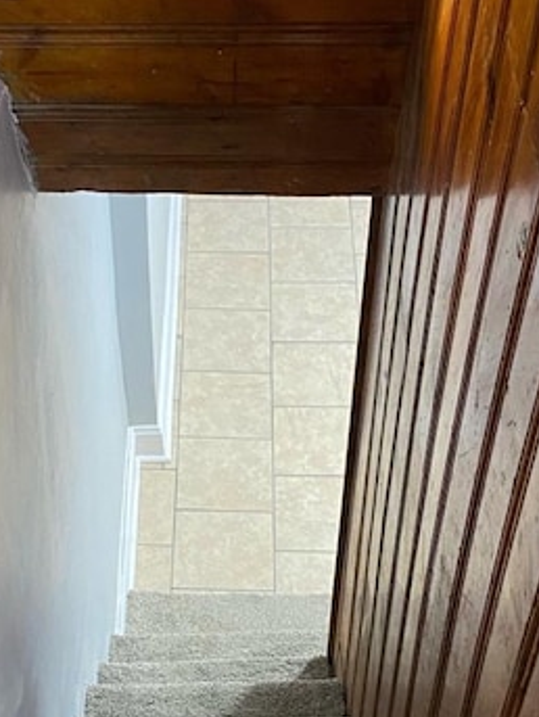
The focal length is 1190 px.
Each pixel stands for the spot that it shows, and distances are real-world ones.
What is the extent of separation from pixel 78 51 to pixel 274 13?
1.13ft

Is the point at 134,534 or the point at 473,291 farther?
the point at 134,534

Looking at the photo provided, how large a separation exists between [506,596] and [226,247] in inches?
181

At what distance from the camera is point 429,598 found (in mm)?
1802

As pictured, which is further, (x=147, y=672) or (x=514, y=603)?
(x=147, y=672)

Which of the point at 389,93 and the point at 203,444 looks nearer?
the point at 389,93

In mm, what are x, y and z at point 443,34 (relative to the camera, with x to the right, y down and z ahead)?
(237, -441, 1763)

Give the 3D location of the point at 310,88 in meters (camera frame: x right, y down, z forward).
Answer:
(0.07, -0.47, 2.20)

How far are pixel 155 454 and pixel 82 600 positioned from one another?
157 centimetres

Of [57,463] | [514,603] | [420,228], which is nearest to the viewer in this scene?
[514,603]

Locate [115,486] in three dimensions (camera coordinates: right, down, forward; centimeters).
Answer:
(-58, 48, 444)

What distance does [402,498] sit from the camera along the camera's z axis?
84.5 inches

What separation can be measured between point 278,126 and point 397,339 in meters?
0.45

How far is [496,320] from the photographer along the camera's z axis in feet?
4.50

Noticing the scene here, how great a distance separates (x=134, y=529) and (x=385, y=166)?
2.85 metres

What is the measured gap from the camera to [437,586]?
5.67ft

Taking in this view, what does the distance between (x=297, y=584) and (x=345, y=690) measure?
167 cm

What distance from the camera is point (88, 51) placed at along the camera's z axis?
214cm

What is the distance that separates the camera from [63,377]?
10.3ft

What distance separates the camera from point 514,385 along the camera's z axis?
1.27 m

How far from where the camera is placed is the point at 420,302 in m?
1.96

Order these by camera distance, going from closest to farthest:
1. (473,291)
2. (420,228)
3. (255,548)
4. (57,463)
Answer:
1. (473,291)
2. (420,228)
3. (57,463)
4. (255,548)

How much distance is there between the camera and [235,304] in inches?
222
